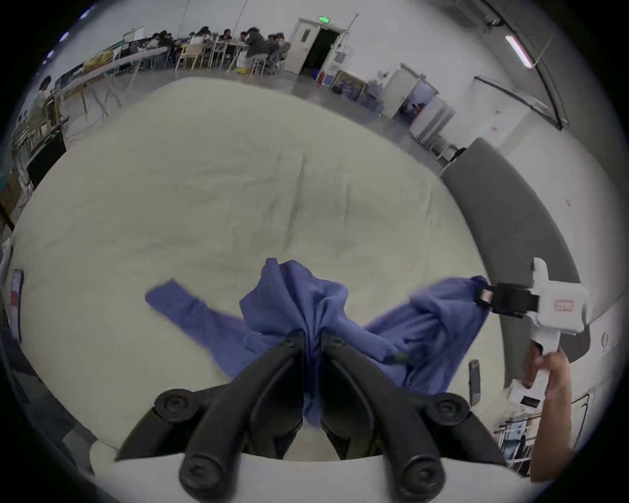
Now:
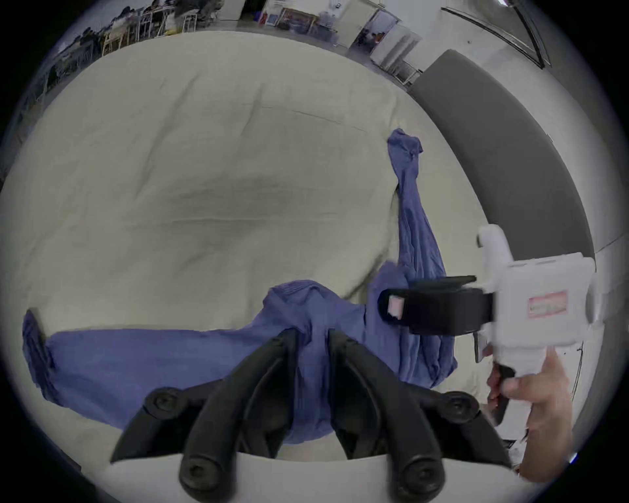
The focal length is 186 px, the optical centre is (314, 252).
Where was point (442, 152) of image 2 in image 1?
[462, 241]
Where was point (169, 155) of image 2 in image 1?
[303, 233]
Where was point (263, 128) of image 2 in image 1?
[354, 228]
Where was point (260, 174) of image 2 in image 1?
[356, 261]
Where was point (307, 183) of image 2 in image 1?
[378, 270]
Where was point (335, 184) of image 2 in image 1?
[392, 272]
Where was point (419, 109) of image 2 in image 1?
[448, 198]
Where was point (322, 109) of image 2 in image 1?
[384, 213]
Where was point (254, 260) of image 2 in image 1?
[353, 309]
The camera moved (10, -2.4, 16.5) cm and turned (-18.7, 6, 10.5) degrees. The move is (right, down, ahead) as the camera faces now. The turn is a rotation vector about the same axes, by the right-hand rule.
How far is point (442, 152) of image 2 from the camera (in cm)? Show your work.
In image 1: (462, 241)
Lens distortion: too large to triangulate
Depth: about 55.5 cm
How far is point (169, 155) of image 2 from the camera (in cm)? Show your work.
In image 1: (303, 233)
Lens distortion: too large to triangulate
Depth: about 15.9 cm
